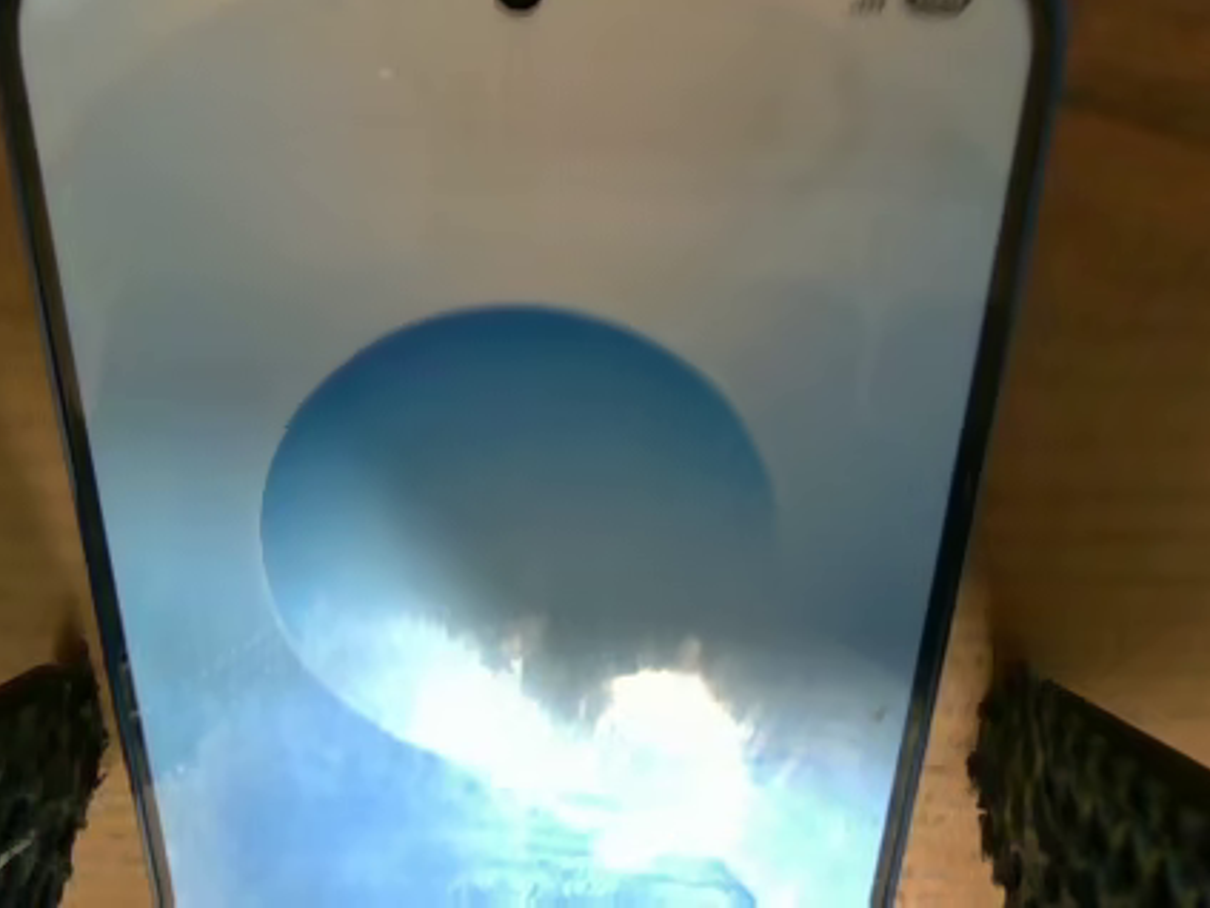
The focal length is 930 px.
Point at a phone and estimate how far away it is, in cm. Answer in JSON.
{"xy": [526, 189], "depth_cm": 7.1}
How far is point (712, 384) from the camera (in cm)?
7.7
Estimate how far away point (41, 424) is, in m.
0.09
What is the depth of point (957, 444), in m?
0.08
